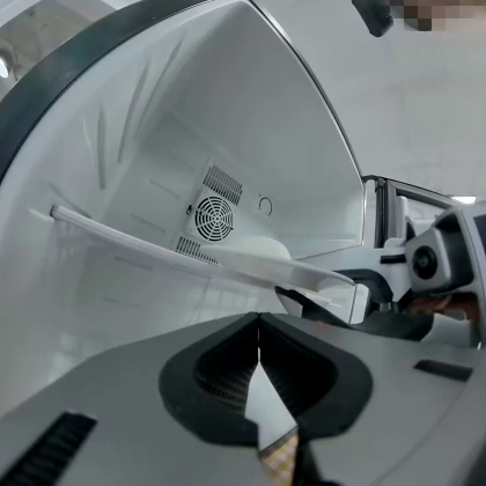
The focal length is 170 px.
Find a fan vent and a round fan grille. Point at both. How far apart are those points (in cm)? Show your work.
Fan vent: pixel (218, 179), depth ≈ 32.2 cm
Round fan grille: pixel (212, 219), depth ≈ 30.5 cm
Offset across the image ≈ 7.6 cm
Depth offset = 32.2 - 30.5 = 1.7 cm
Distance = √(offset across the image² + depth offset²) = √(7.6² + 1.7²) = 7.8 cm
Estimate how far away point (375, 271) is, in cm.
11.8
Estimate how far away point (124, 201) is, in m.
0.210
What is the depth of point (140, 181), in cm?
22.5
